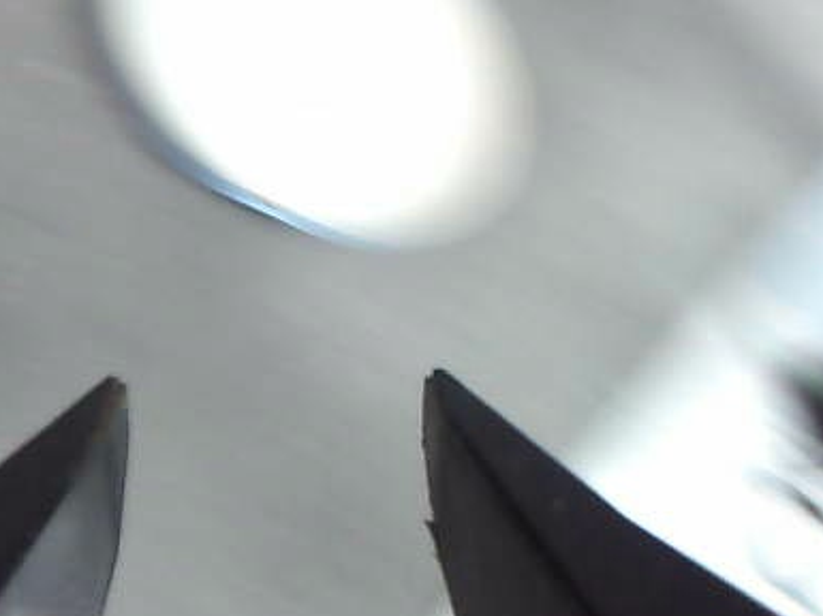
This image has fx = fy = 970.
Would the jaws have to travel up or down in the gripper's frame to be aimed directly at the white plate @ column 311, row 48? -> Down.
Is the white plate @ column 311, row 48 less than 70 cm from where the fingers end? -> Yes.
